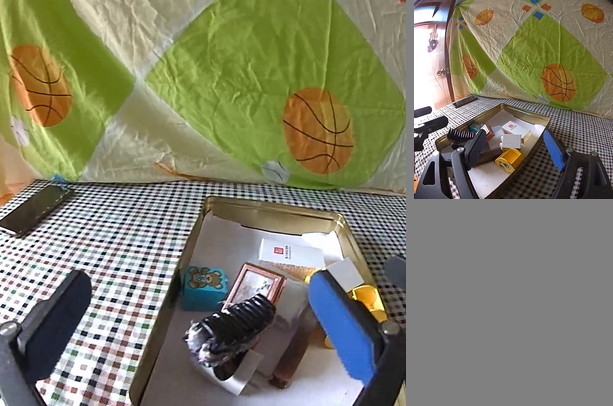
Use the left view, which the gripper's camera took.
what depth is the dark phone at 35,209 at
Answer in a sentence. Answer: The distance between the lens and the dark phone at 35,209 is 15.0 inches.
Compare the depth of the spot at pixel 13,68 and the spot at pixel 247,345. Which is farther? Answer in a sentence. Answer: Comparing the spot at pixel 13,68 with the spot at pixel 247,345, the object at greater depth is the spot at pixel 13,68.
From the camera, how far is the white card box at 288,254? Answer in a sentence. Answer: The white card box at 288,254 sits 11.2 inches from the camera.
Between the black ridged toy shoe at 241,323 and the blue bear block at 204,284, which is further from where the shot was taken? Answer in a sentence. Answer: Of the blue bear block at 204,284 and the black ridged toy shoe at 241,323, the camera is farther from the blue bear block.
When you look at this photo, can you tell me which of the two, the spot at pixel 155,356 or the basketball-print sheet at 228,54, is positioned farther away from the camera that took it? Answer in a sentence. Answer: Of the spot at pixel 155,356 and the basketball-print sheet at 228,54, the one with the larger depth is the basketball-print sheet at 228,54.
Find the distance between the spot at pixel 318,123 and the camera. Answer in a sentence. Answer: The picture puts the spot at pixel 318,123 at a depth of 16.5 inches.
